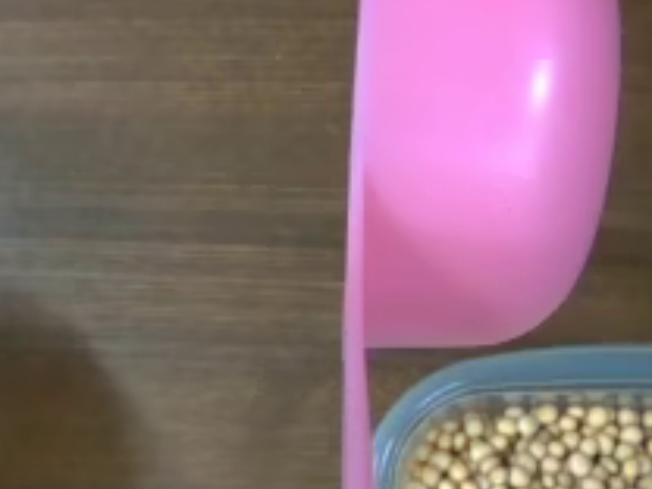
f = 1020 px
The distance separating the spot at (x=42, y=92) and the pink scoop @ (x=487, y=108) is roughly 33 cm.
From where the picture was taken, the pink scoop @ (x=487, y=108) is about 12 cm away.
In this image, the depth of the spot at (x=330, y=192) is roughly 40 cm.
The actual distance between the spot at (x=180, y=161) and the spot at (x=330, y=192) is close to 6 cm.
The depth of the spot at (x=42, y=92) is 42 cm.
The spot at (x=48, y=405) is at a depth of 39 cm.
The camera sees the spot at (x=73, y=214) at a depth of 41 cm.
